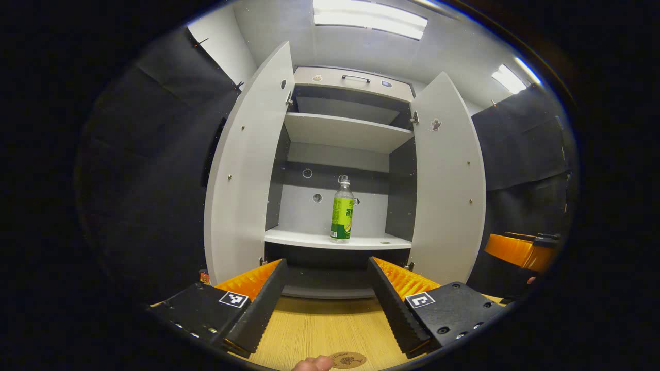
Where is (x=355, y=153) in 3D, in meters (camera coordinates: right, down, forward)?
(0.119, -0.181, 0.741)

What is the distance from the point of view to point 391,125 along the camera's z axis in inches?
28.09

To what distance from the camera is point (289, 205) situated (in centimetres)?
70.6

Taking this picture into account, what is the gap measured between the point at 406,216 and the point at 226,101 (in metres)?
1.339

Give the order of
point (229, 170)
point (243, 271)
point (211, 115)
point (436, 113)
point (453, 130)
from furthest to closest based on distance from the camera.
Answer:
point (211, 115) → point (436, 113) → point (453, 130) → point (243, 271) → point (229, 170)

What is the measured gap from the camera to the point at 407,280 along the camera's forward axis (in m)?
0.096

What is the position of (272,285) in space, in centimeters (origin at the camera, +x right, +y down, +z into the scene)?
(-4.5, 8.7, 10.3)

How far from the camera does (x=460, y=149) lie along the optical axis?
0.963 ft

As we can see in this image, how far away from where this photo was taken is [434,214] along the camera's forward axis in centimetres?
37.8

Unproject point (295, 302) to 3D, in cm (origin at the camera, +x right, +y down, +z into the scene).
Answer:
(-13.3, 51.2, 49.4)

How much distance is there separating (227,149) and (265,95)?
0.188 m

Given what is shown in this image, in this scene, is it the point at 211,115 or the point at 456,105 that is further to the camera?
the point at 211,115

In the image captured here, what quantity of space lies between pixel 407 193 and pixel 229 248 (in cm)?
56.7

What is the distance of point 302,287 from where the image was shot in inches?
17.49

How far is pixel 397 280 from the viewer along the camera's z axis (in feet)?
0.327

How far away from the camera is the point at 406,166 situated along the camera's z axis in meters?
0.582

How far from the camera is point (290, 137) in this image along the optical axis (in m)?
0.685

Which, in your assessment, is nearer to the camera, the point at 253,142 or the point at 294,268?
the point at 253,142

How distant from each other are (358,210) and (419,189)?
0.315 m

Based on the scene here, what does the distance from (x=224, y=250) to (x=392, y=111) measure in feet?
2.561

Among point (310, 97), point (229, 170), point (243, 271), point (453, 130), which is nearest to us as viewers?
point (229, 170)

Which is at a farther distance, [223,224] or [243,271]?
[243,271]

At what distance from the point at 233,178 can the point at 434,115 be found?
0.551 m
